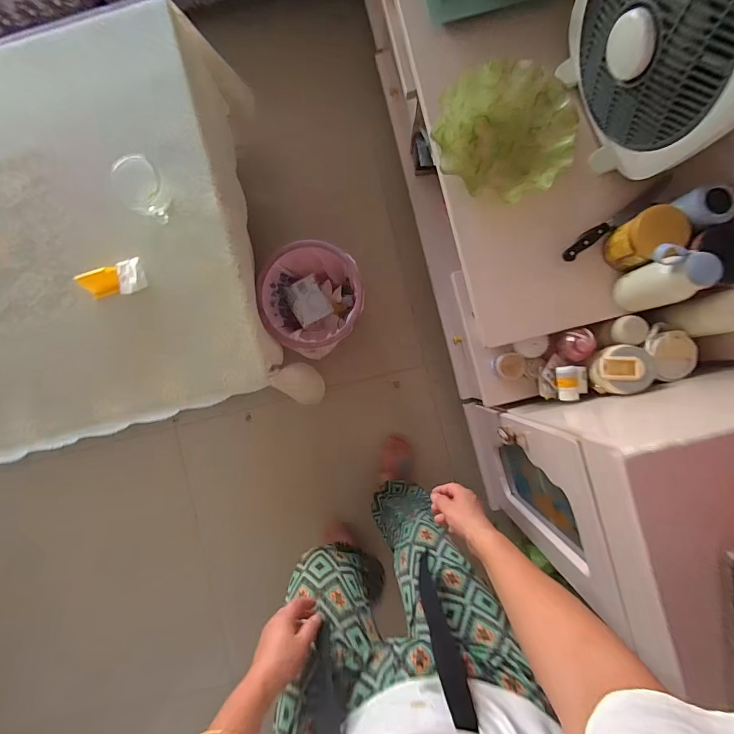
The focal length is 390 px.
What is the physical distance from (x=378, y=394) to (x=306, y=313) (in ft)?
1.497

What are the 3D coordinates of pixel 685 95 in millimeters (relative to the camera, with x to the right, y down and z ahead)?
(399, -340, 484)

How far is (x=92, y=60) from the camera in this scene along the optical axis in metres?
0.762

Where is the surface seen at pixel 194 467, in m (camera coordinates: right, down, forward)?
(-0.545, 0.317, 1.221)

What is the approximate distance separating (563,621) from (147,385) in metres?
0.752

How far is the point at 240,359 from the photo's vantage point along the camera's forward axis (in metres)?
0.751

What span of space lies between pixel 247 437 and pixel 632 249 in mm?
1081

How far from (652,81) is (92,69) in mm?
983

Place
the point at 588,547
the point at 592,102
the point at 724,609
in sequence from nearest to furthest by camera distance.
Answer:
the point at 724,609 → the point at 588,547 → the point at 592,102

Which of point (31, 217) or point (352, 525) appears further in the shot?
point (352, 525)

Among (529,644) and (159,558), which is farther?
(159,558)

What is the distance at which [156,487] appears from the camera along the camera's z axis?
1560mm

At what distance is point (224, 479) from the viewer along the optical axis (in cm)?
124.2

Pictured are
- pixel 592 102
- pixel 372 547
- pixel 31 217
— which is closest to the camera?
pixel 592 102

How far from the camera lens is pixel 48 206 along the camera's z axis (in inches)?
29.48

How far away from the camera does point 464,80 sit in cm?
65.3

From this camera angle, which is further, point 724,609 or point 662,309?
point 662,309

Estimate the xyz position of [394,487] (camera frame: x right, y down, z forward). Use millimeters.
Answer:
(77, 333, 1066)

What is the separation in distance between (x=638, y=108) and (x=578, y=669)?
2.272 feet

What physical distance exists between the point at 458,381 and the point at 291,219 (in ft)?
2.348

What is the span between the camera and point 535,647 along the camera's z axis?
37.4cm

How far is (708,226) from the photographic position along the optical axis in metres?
0.579

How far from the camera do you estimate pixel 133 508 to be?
1.577 meters
